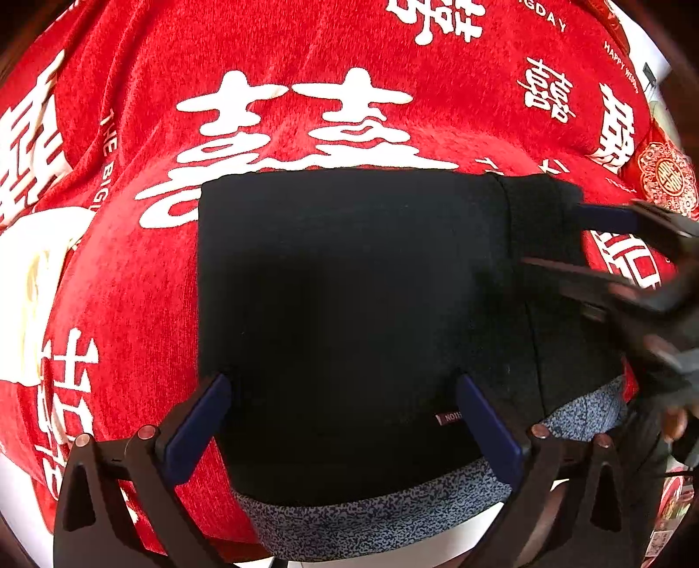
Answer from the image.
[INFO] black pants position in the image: (349, 315)
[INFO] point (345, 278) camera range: 12.2 cm
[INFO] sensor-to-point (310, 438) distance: 10.2 cm
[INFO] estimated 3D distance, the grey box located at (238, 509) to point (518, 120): no grey box in view
